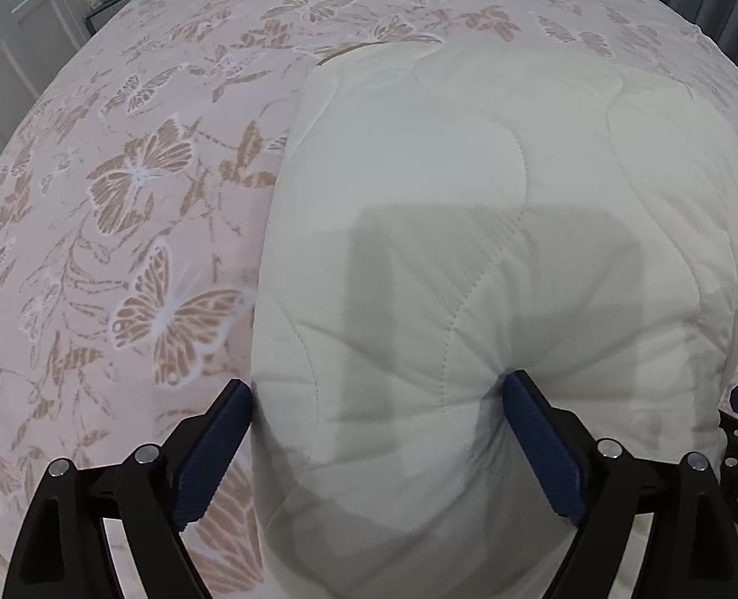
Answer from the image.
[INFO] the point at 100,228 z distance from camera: 245 mm.
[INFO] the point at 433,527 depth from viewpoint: 97 mm.
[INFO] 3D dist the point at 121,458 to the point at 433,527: 196 mm.
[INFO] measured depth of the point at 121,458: 169 mm.
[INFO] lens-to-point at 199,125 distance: 281 mm.
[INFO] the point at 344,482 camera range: 102 mm.
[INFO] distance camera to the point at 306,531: 101 mm.
